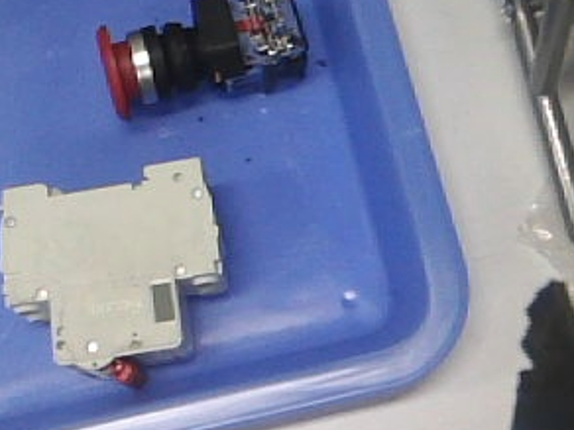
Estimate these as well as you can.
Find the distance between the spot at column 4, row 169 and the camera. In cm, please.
37.7 cm
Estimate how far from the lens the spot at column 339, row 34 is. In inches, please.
14.7 in
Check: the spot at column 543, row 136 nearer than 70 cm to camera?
yes
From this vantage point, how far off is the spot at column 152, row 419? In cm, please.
32.3 cm
